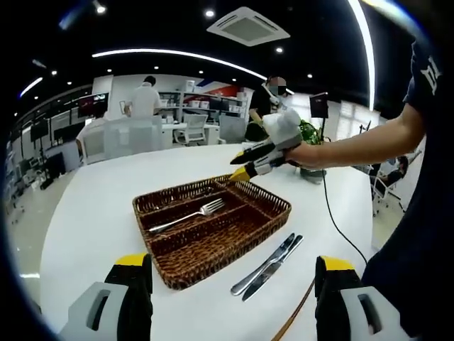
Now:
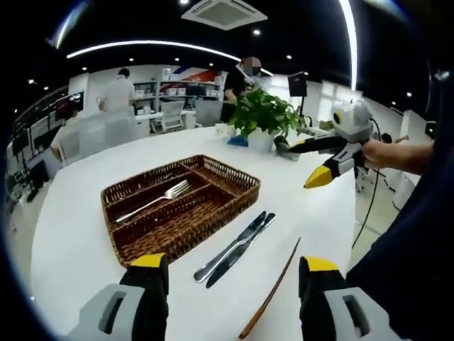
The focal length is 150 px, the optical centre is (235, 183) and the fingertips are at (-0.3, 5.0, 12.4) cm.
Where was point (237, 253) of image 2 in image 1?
[270, 270]
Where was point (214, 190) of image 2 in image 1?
[249, 211]
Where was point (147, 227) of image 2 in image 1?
[184, 241]
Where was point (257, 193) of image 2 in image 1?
[287, 216]
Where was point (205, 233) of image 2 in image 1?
[242, 251]
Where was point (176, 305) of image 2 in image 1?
[211, 315]
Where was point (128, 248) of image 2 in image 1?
[162, 259]
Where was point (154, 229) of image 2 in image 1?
[190, 243]
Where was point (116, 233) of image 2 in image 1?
[154, 244]
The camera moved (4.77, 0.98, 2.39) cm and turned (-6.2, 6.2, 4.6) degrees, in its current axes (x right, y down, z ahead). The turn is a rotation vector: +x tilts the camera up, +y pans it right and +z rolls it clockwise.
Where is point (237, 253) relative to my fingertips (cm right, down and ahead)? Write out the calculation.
In image 1: (270, 270)
Lens distortion: too large to triangulate
Depth ≈ 24.6 cm
Right of the camera ≈ 0.4 cm
Down from the camera ≈ 12.4 cm
From the fingertips = (right, down, depth) - fingertips = (0.4, 12.4, 24.6) - (-0.3, 5.0, 12.4) = (0.7, 7.4, 12.2) cm
Between the fingers? no
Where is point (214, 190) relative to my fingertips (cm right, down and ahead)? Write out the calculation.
In image 1: (249, 211)
Lens distortion: small
Corrected for the turn = (249, 211) rotated by (6.2, -6.2, -4.6) degrees = (234, 194)
Disparity in x = 234 - 214 = 20 px
Pixels from centre = 234 - 235 = -1 px
Depth = (focal length · move right - pixels from centre · move ahead) / disparity = (150 · 4.77 - (-1) · 2.39) / 20 = (715.5 - (-2.39)) / 20 = 717.89 / 20 = 35.9 cm
Right of the camera = (x - centre x) · depth / focal length = (214 - 235) · 35.9 / 150 = -5.0 cm
Down from the camera = (y - centre y) · depth / focal length = (190 - 183) · 35.9 / 150 = 1.7 cm
From the fingertips = (right, down, depth) - fingertips = (-5.0, 1.7, 35.9) - (-0.3, 5.0, 12.4) = (-4.7, -3.3, 23.5) cm
Between the fingers? no
